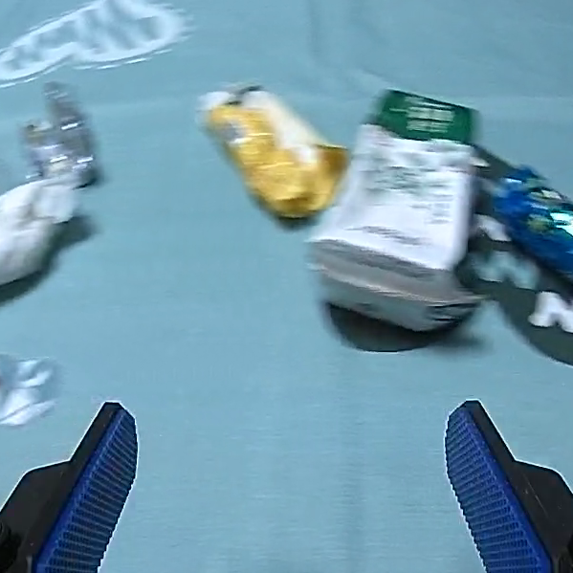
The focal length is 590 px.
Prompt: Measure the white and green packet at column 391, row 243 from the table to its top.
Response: 1.6 inches

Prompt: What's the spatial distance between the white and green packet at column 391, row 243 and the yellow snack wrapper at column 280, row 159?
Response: 3.4 inches

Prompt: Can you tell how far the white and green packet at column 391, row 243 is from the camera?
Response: 8.3 inches

